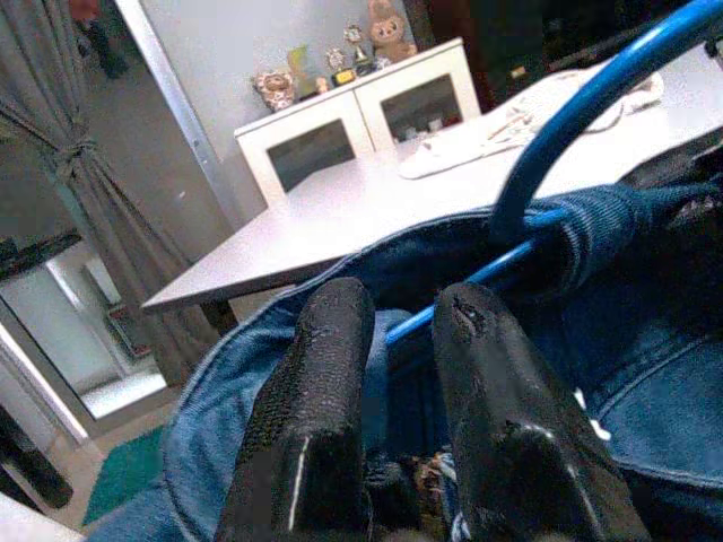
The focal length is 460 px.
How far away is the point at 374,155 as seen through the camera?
3.410 feet

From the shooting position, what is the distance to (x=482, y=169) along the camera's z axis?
2.103ft

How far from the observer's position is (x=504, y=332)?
0.073 metres

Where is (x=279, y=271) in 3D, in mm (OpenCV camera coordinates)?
(-107, 0, 572)

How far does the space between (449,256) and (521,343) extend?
4.8 cm

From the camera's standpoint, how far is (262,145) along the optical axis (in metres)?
1.167

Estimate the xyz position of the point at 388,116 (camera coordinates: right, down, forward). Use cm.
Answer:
(6.2, -41.9, 123.5)

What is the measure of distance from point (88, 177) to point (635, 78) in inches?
58.39

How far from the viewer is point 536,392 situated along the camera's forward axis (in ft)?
0.208

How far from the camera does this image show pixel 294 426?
0.058 m

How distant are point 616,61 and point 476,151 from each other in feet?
2.203

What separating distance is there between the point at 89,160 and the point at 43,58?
0.911 feet

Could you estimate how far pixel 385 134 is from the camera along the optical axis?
1.237m

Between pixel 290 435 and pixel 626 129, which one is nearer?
pixel 290 435

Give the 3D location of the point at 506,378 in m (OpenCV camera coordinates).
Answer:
(0.020, 0.015, 0.065)

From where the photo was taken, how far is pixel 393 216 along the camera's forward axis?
1.953 ft

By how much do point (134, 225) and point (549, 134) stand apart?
4.677 ft

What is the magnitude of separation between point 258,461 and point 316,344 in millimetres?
19

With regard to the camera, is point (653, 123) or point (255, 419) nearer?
point (255, 419)

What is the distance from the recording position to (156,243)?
135.9 cm

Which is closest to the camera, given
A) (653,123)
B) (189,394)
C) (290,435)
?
(290,435)

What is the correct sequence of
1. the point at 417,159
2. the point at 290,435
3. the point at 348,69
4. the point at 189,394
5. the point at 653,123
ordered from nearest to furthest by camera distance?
the point at 290,435, the point at 189,394, the point at 653,123, the point at 417,159, the point at 348,69

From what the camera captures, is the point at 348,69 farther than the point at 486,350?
Yes
